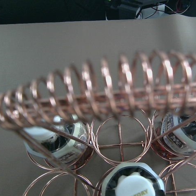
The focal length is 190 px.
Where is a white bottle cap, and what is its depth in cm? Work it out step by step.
Position in the image: (133, 185)
Opposite edges: (117, 184), (152, 184)
Apparent span = 152 - 117 = 35 px
True span ~ 2.9 cm
Depth = focal length * true span / apparent span = 190 * 2.9 / 35 = 15.7 cm
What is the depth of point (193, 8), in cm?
58.4
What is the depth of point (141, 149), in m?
0.366
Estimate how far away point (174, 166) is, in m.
0.346
